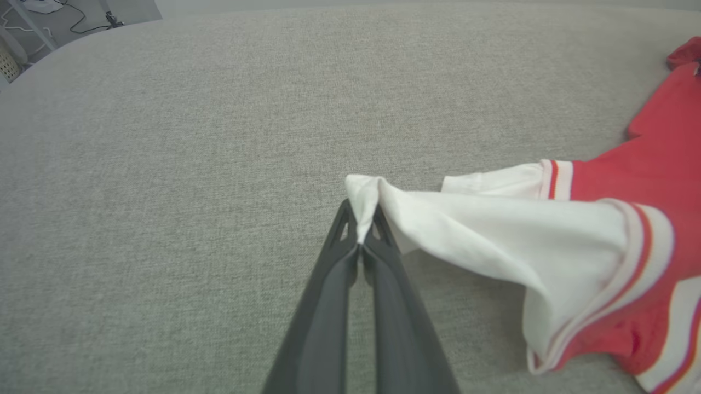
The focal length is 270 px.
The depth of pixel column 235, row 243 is 12.7 centimeters.
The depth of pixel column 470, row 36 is 23.4 centimeters.
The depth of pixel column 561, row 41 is 23.4 centimeters.
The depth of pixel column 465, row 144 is 15.8 centimeters.
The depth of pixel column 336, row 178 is 14.6 centimeters.
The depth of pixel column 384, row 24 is 24.8 centimeters.
